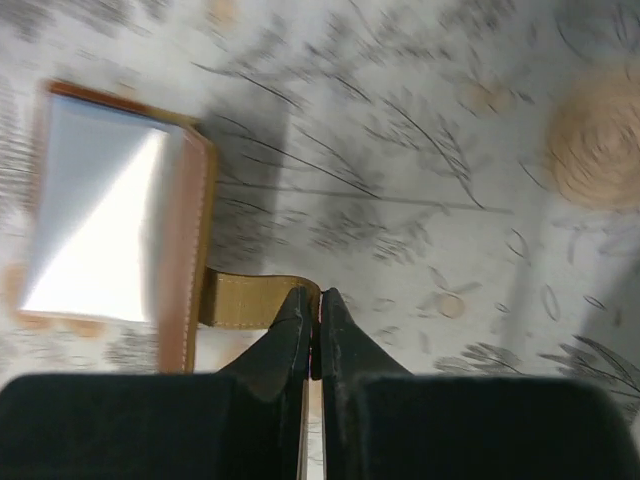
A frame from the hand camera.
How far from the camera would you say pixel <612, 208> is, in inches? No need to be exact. Close to 6 inches.
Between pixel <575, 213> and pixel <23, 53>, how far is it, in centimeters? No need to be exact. I get 26 centimeters.
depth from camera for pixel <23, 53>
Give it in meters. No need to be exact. Pixel <23, 53> sits about 0.21 meters away.
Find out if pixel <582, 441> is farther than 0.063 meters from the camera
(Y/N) N
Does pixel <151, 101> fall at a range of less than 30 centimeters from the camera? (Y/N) Y
